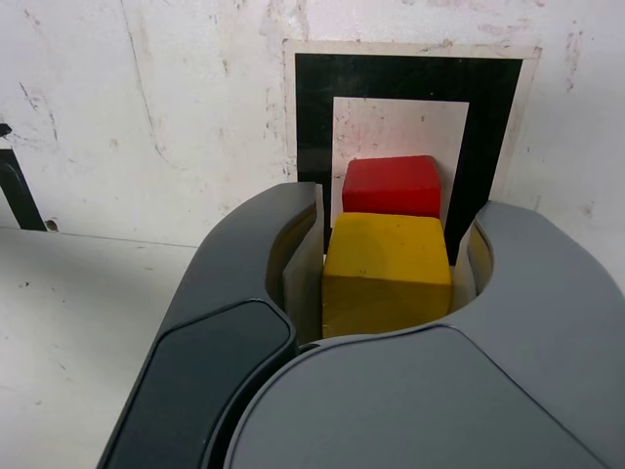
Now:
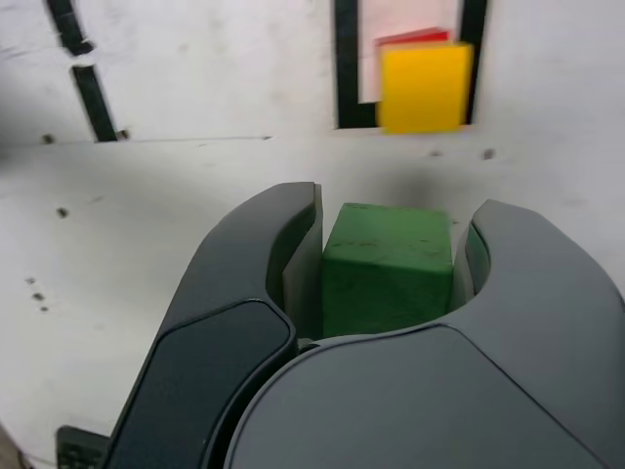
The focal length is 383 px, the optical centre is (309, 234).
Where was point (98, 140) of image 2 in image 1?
[22, 226]
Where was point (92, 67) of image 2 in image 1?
[10, 151]
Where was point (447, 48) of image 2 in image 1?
[421, 241]
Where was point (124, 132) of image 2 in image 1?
[51, 222]
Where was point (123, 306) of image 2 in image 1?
[60, 387]
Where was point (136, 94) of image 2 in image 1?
[62, 185]
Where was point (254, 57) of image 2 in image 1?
[199, 163]
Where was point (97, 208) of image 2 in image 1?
[25, 293]
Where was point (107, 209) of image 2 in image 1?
[37, 295]
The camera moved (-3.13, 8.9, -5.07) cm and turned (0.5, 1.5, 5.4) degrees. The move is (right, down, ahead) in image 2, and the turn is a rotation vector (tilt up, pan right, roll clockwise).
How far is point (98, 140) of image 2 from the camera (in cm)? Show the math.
Same point in image 1: (22, 226)
Lens distortion: small
Without the rotation = (22, 226) rotated by (-0.5, -1.5, -5.4) degrees = (7, 257)
Parallax in y = 257 − 140 = 117 px
Pixels from centre = 257 − 234 = 23 px
Depth = (focal length × move down − pixels from centre × move ahead) / parallax = (383 × 8.9 − 23 × (-5.07)) / 117 = (3408.7 − (-116.61)) / 117 = 3525.31 / 117 = 30.1 cm
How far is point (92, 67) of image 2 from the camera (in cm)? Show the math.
Same point in image 1: (10, 151)
Lens distortion: small
Without the rotation = (10, 151) rotated by (-0.5, -1.5, -5.4) degrees = (-13, 182)
Parallax in y = 182 − 67 = 115 px
Pixels from centre = 182 − 234 = -52 px
Depth = (focal length × move down − pixels from centre × move ahead) / parallax = (383 × 8.9 − (-52) × (-5.07)) / 115 = (3408.7 − 263.64) / 115 = 3145.06 / 115 = 27.3 cm
